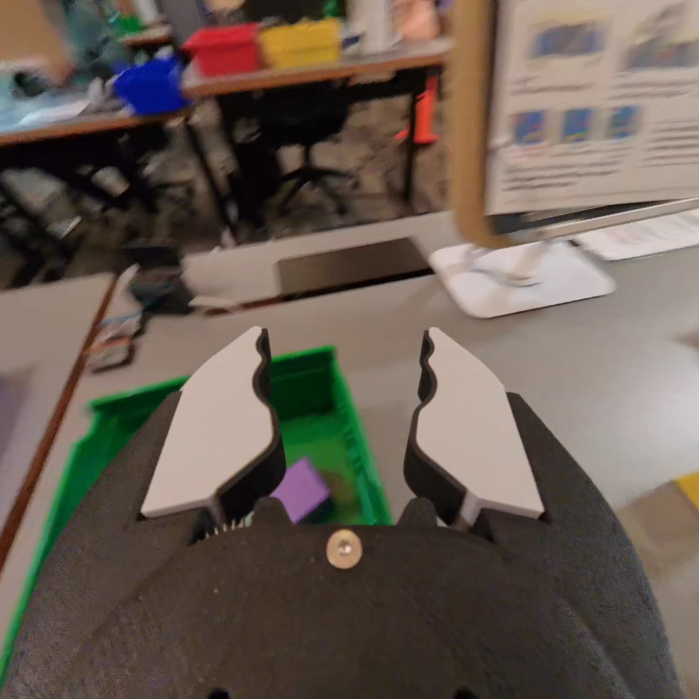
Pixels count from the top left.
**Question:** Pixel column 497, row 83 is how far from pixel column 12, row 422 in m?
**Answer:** It comes to 0.618 m.

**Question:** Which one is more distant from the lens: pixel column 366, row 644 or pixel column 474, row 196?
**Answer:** The farther one is pixel column 474, row 196.

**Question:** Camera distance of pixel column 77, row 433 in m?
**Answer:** Approximately 0.339 m.

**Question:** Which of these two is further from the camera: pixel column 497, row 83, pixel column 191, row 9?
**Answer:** I think pixel column 191, row 9.

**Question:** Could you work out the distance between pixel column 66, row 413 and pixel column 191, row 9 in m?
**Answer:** Around 2.368 m.

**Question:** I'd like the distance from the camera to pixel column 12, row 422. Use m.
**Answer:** Pixel column 12, row 422 sits about 0.355 m away.

